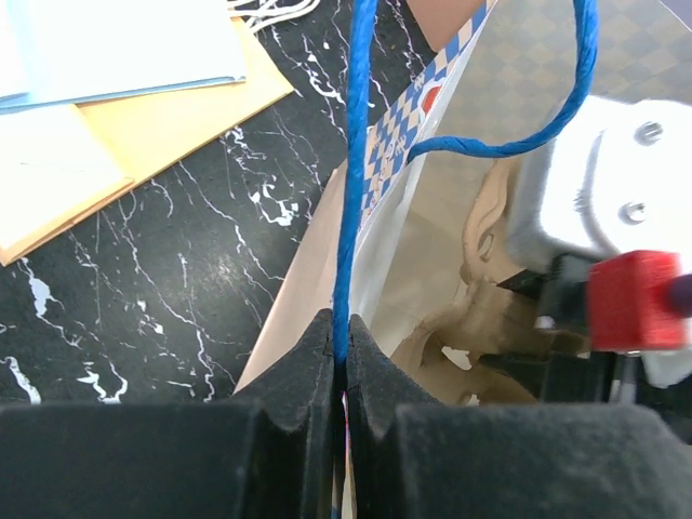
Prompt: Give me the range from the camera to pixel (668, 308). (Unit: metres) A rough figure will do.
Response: That's 0.08 m.

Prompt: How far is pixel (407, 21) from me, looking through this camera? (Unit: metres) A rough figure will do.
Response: Looks like 0.48 m.

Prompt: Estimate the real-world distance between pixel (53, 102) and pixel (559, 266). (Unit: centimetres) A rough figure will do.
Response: approx 38 cm

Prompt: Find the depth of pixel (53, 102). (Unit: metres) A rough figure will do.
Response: Around 0.34 m.

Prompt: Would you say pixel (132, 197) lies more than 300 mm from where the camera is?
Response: Yes.

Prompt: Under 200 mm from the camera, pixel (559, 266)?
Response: Yes.

